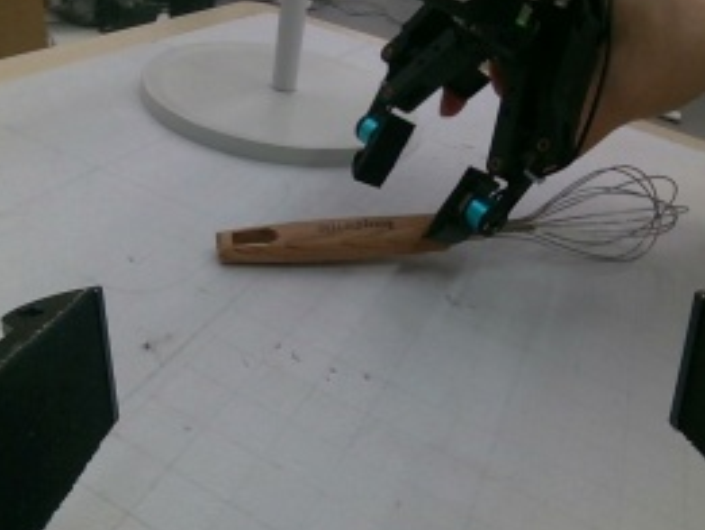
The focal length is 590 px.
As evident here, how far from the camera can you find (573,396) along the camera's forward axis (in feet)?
0.836

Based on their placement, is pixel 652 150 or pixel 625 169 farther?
pixel 652 150

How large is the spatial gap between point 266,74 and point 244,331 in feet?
0.961

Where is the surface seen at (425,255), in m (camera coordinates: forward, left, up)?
(0.326, -0.040, 0.005)

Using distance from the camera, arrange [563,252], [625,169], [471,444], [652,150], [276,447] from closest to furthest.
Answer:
[276,447]
[471,444]
[563,252]
[625,169]
[652,150]

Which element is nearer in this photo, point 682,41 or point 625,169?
point 682,41

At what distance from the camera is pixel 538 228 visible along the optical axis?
381 mm

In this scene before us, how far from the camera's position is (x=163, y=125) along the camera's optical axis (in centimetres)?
39.2

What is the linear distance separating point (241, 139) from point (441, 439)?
0.236m

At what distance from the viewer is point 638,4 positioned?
0.267 m

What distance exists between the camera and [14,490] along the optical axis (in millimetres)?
64

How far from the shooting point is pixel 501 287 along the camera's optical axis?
315 millimetres

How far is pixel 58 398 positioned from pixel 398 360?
18.7 centimetres

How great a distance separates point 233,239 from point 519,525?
17.5 centimetres

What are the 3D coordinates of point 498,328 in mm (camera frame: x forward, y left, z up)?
(285, -70, -31)

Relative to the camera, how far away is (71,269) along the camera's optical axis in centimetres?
25.6

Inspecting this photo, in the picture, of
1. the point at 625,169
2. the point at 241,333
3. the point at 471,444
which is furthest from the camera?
the point at 625,169

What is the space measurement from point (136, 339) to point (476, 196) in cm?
16.3

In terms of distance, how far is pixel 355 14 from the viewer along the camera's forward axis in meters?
3.313

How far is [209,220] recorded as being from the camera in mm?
311

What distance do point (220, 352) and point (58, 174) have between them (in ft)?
0.537

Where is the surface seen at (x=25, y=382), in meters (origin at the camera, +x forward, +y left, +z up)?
(0.067, 0.039, -0.014)
